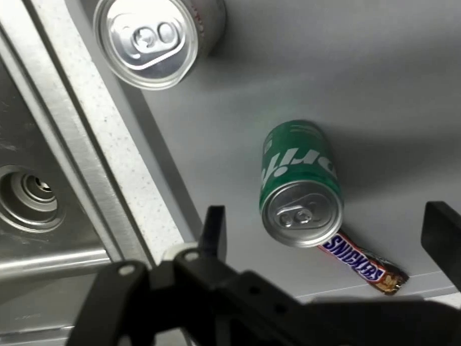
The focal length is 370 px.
<question>Which piece, right or left, would the silver-white can at pixel column 157, row 34 land in if the picture were sliced top to bottom at a point between the green can at pixel column 300, row 199 and the silver-white can at pixel column 157, row 34?
[1] right
[2] left</question>
<answer>[2] left</answer>
<question>A crop window is centered on the green can at pixel column 300, row 199. To re-center it on the silver-white can at pixel column 157, row 34, which way should it slide, left or right?
[1] left
[2] right</question>
<answer>[1] left</answer>
